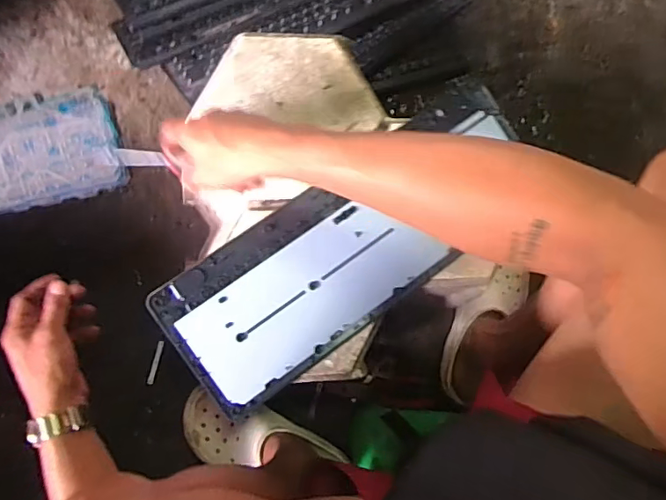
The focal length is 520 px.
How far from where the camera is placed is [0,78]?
716mm

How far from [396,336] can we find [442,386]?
10.4cm

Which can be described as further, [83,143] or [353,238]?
[83,143]

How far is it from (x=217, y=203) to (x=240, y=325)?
221mm

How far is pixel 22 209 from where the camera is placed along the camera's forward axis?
71.8cm

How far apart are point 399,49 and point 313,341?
1.662 ft

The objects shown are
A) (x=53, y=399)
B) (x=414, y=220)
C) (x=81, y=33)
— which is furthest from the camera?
(x=81, y=33)

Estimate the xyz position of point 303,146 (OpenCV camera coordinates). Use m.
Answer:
(-0.022, -0.077, 0.387)

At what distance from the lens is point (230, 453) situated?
0.724 meters

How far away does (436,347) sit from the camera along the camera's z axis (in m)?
0.819

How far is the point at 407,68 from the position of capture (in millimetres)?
837

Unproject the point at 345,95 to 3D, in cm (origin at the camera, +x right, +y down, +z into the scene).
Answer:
(1.4, -17.2, 58.0)

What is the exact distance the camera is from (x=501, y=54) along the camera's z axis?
2.888 ft

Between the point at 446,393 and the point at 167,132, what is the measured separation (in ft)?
1.869

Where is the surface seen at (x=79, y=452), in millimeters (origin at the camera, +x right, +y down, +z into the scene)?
(-245, 195, 497)

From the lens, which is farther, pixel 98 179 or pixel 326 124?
pixel 98 179

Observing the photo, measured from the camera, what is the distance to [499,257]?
1.187ft

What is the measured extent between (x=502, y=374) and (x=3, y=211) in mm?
691

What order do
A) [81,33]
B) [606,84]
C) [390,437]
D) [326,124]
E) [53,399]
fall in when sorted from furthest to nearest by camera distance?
[606,84] > [81,33] > [390,437] > [326,124] > [53,399]

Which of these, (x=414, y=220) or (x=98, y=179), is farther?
(x=98, y=179)

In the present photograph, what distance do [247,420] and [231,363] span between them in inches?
8.35

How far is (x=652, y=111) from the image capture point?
0.904 metres

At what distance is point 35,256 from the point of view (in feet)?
2.386
